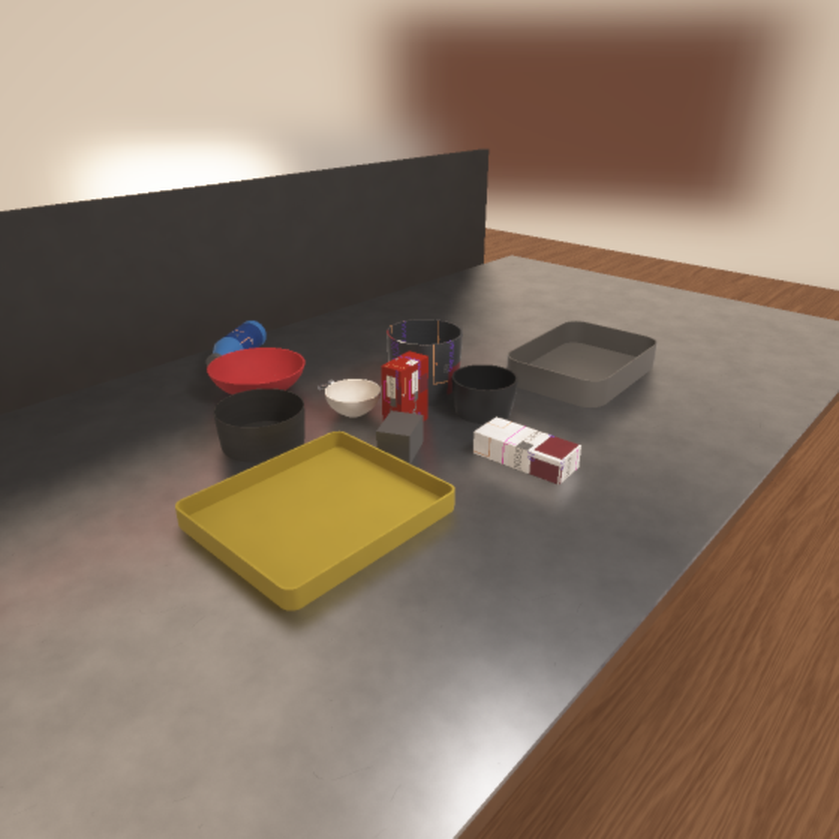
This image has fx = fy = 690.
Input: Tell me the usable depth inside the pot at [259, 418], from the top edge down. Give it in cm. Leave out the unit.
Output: 5.2
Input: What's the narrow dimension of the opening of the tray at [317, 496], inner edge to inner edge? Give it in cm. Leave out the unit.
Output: 22.0
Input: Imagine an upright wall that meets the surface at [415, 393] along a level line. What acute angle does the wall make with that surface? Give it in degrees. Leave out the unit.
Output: 0
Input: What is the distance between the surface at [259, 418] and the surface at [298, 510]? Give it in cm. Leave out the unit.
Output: 25.3
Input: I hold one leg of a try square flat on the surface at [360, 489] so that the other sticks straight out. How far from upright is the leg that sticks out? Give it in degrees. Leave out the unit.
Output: 0
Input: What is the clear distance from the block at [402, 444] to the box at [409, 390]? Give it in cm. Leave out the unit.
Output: 0.9
